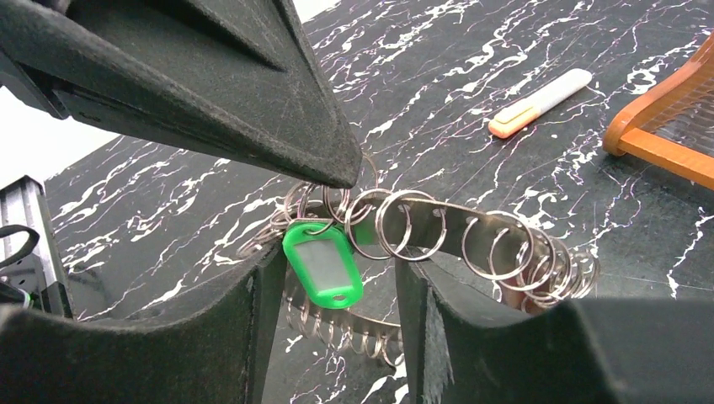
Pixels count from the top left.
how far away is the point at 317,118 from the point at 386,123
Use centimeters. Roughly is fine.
approx 32 cm
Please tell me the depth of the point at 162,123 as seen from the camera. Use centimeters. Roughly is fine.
9 cm, roughly.
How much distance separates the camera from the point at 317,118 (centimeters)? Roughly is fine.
It's 10 cm away.
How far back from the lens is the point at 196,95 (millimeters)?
Close to 78 mm.
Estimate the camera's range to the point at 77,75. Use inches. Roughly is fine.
It's 3 in away.
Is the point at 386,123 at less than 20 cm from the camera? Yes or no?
No
